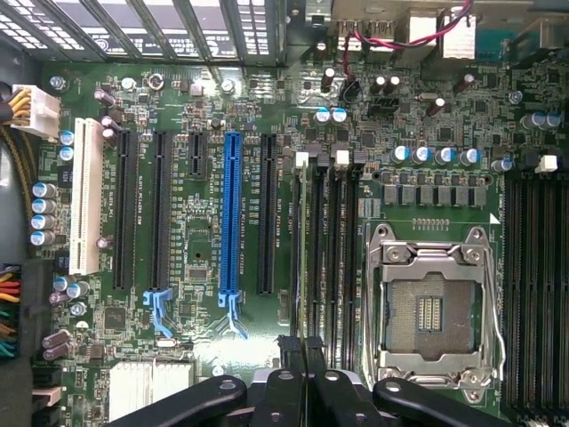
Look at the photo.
Camera distance of the spot at (507, 403) (centimetres)? 20.1
Work out how far the board @ (199, 267) is from the camera's viewpoint. Give it in centimetres. 20.3
I need the actual distance from the CPU socket @ (430, 306) to the board @ (199, 267), not the on-screen one. Give it in centimetres. 13.6
What's the straight distance from the spot at (490, 167) over to the spot at (531, 130) (centimetres)? 3.4
What depth would a depth sensor at the camera report for the CPU socket @ (430, 306) (centimetres)? 20.1
Let me know whether the spot at (531, 130) is farther from the camera than 11 cm. Reply YES or NO. YES.
Say the depth of the spot at (273, 262). Give it in centimetres. 20.2
Compute the depth of the spot at (250, 205) in camera coordinates. Give it in centimetres. 20.4
